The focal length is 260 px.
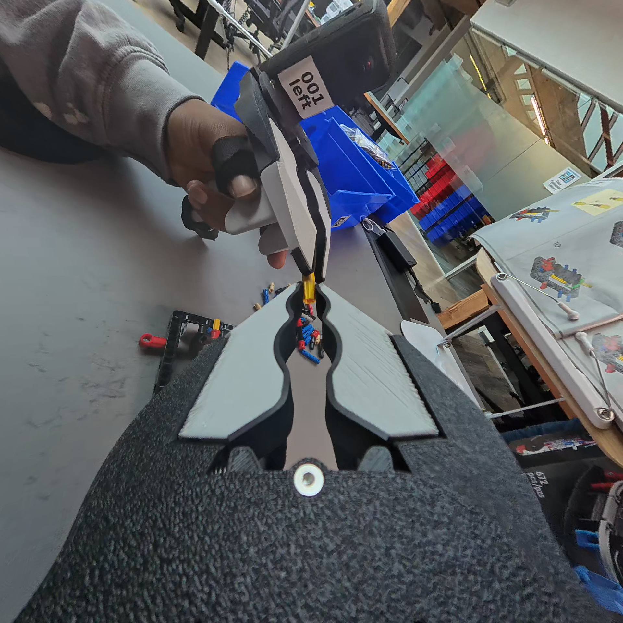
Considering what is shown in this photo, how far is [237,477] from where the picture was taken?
0.052 meters

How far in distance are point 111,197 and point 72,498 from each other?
226 mm

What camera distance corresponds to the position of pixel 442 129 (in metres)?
4.660

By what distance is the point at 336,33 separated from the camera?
0.554 ft

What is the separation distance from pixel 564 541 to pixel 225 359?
0.555 m

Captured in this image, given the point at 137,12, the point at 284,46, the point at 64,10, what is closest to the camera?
the point at 64,10

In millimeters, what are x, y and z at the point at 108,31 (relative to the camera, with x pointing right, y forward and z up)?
(-149, 192, 205)

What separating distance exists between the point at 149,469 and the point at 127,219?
0.796 feet

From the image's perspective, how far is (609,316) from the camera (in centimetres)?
31.1

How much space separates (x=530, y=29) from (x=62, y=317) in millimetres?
6266

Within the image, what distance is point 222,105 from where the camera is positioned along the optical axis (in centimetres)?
35.1

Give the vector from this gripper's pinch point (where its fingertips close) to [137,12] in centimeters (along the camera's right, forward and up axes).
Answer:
(-30.1, 30.0, 50.3)

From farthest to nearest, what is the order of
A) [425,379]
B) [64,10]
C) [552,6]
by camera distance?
[552,6], [64,10], [425,379]

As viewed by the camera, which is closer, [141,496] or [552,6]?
[141,496]

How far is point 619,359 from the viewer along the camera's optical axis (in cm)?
29.4

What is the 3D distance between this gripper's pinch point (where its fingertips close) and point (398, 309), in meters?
0.387

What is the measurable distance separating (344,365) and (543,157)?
4.904m

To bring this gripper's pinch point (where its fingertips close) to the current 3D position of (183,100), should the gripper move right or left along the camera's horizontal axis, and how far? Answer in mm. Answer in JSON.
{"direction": "left", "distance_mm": 95}

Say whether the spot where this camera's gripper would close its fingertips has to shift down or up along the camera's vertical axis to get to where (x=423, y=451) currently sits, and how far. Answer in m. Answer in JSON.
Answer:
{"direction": "down", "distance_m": 0.047}

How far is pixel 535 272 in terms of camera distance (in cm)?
36.7

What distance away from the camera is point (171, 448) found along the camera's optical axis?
0.199ft

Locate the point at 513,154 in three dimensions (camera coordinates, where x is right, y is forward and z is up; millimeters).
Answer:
(2840, 3676, 2211)

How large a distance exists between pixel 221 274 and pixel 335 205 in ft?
0.609

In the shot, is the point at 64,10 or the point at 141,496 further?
the point at 64,10

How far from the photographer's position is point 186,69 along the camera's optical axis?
459 mm

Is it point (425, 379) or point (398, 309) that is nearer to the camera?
point (425, 379)

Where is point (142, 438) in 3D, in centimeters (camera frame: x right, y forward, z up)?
(-4.1, 6.3, -3.0)
